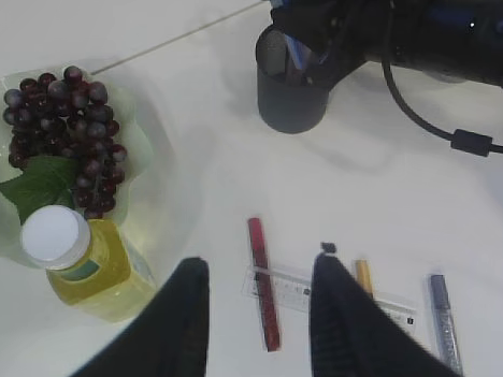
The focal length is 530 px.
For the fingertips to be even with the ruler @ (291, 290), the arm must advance 13.5 in.
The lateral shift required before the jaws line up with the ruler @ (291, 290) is 1.4 in to the right.
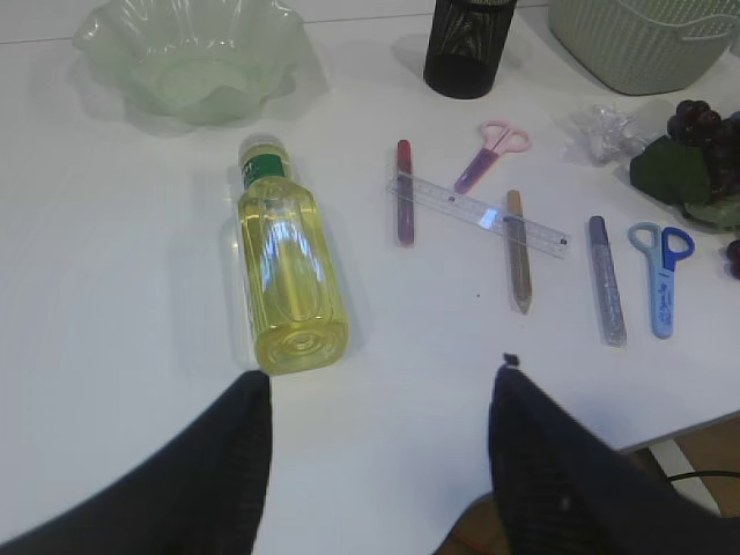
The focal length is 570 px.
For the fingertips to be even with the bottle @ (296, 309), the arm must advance 8.9 in.
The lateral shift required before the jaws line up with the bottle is 2.0 in to the left.
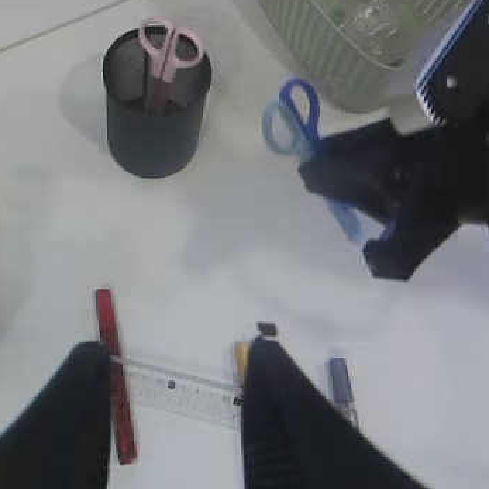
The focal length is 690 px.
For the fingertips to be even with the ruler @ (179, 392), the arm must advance 13.3 in.
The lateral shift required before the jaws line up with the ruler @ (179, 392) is 0.2 in to the right.
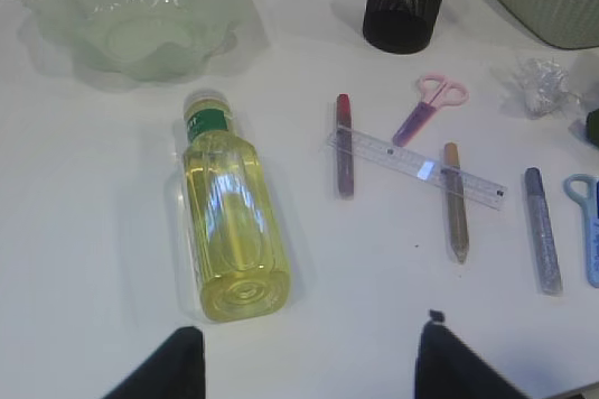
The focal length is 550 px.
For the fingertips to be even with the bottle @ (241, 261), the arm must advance 8.8 in.
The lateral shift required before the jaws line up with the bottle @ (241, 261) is 1.7 in to the left.
